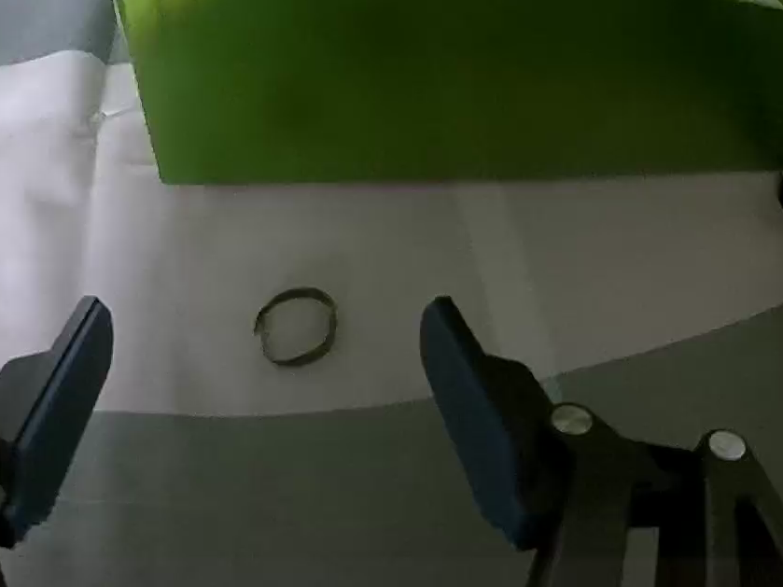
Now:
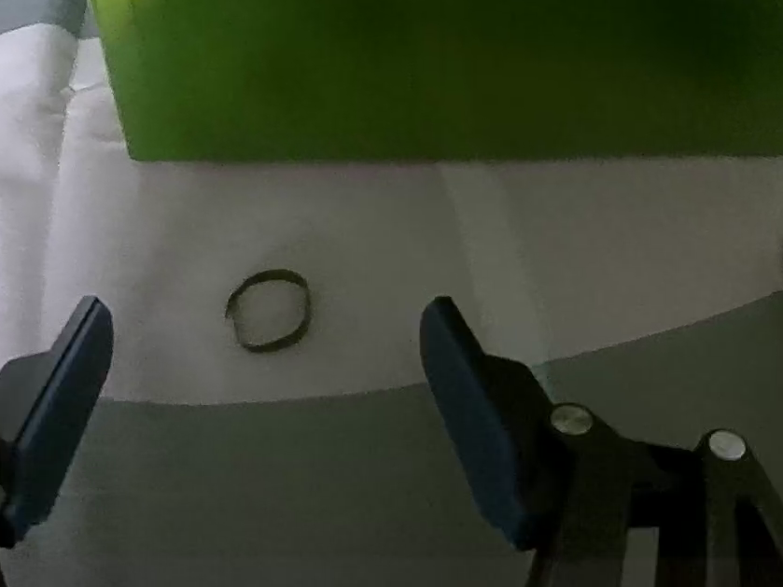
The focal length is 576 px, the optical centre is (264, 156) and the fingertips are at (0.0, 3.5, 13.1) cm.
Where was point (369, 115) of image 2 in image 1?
[387, 139]
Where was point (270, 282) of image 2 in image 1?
[297, 300]
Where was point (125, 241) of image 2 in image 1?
[157, 262]
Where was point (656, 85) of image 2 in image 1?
[665, 104]
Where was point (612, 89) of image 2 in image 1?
[622, 109]
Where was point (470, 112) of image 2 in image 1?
[484, 134]
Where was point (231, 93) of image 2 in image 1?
[258, 120]
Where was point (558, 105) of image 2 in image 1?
[569, 126]
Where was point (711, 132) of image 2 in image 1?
[720, 147]
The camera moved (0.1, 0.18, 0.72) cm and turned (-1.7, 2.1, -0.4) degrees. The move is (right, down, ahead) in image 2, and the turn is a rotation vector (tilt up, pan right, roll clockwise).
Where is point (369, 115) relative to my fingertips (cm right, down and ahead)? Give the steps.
In image 1: (387, 139)
Lens distortion: small
Without the rotation = (387, 139) rotated by (1.7, -2.1, 0.4) degrees = (365, 123)
Shift in y = 123 - 115 = 8 px, too small to triangulate
Depth: about 14.8 cm
Right of the camera = (x - centre x) * depth / focal length = (369 - 264) * 14.8 / 576 = 2.7 cm
Down from the camera = (y - centre y) * depth / focal length = (115 - 156) * 14.8 / 576 = -1.1 cm
From the fingertips = (right, down, depth) - fingertips = (2.7, -1.1, 14.8) - (0.0, 3.5, 13.1) = (2.7, -4.6, 1.7) cm
Is that point where the fingertips would close? no
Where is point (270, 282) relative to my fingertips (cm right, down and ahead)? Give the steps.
In image 1: (297, 300)
Lens distortion: small
Without the rotation = (297, 300) rotated by (1.7, -2.1, 0.4) degrees = (275, 282)
Shift in x = 275 - 270 = 5 px, too small to triangulate
Depth: about 14.0 cm
Right of the camera = (x - centre x) * depth / focal length = (270 - 264) * 14.0 / 576 = 0.1 cm
Down from the camera = (y - centre y) * depth / focal length = (282 - 156) * 14.0 / 576 = 3.1 cm
From the fingertips = (right, down, depth) - fingertips = (0.1, 3.1, 14.0) - (0.0, 3.5, 13.1) = (0.1, -0.4, 0.9) cm
Is that point where the fingertips would close? maybe
